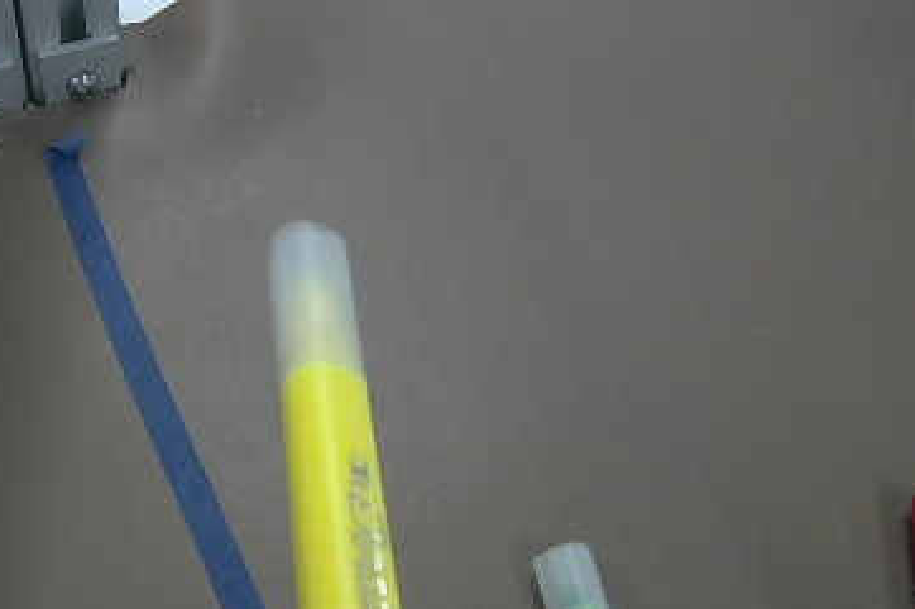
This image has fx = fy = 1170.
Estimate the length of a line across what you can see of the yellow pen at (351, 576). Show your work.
True size ~ 1.5 cm
Opposite edges: (297, 584), (395, 570)
Apparent size = sqrt((395 - 297)**2 + (584 - 570)**2) = 99 px
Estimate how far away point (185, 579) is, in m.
0.302
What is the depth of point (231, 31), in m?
0.408
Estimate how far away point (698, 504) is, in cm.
32.6
